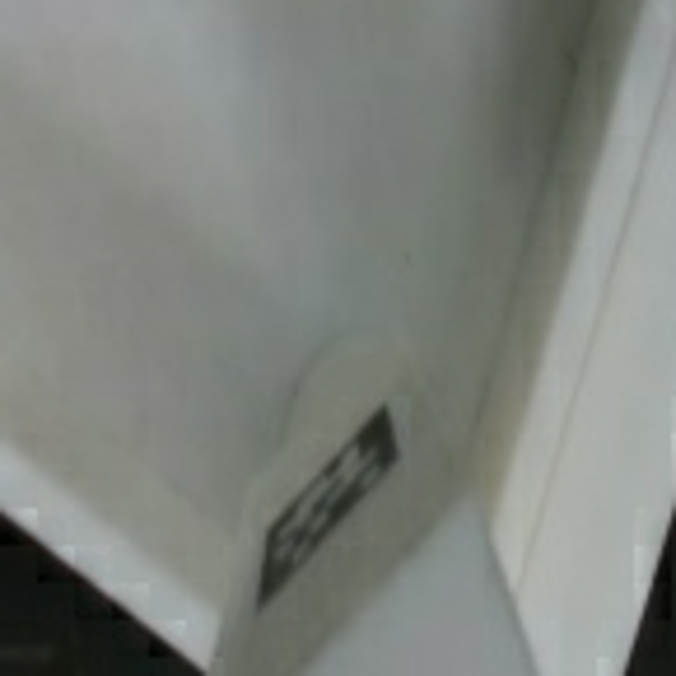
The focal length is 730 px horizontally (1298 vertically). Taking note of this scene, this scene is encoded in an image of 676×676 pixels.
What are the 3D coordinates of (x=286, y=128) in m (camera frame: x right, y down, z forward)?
(-0.010, -0.024, 0.146)

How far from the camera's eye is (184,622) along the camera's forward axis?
0.419ft

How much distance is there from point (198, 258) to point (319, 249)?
0.024 meters

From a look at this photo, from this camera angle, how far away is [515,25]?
14.5 cm

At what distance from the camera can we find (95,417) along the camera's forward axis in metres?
0.150

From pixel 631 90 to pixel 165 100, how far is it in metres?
0.086

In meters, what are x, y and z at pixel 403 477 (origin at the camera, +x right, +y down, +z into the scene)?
(0.007, 0.008, 0.079)

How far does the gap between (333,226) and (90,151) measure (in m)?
0.048

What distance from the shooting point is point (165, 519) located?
14.1 centimetres

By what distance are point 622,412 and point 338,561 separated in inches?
2.72

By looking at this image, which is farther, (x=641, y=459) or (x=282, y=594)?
(x=641, y=459)

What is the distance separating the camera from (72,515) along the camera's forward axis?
0.413 ft

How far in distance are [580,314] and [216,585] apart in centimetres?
6.9

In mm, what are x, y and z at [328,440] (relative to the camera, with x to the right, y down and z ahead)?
(-1, 9, 114)

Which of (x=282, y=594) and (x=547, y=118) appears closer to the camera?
(x=282, y=594)

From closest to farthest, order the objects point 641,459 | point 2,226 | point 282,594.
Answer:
point 282,594 → point 641,459 → point 2,226

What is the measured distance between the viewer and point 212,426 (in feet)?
0.494

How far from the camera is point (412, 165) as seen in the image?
0.482 feet

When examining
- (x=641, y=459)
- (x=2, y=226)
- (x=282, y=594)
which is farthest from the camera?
(x=2, y=226)

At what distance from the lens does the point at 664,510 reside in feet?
0.415

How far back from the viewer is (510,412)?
0.440ft

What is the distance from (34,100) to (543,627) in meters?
0.110

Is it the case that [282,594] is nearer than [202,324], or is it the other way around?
[282,594]
